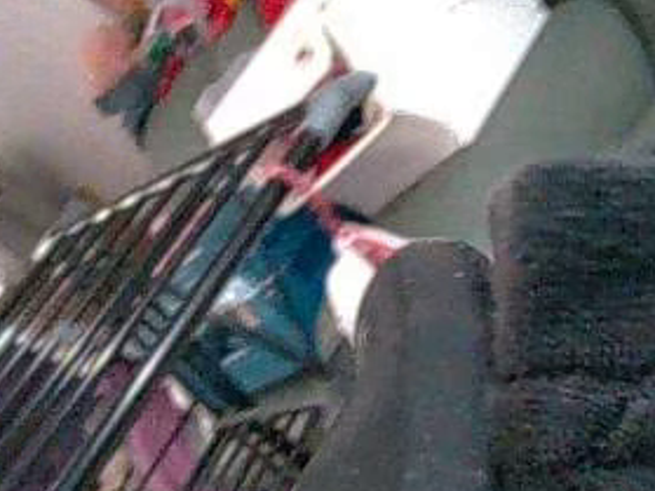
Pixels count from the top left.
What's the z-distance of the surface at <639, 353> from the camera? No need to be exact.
Approximately 6 centimeters.
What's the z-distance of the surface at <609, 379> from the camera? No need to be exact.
Approximately 6 centimeters.
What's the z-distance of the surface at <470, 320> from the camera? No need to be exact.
Approximately 7 centimeters.
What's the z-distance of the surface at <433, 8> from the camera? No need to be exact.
Approximately 127 centimeters.
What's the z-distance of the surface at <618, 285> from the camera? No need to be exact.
Approximately 6 centimeters.
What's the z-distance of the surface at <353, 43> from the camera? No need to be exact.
Approximately 117 centimeters.
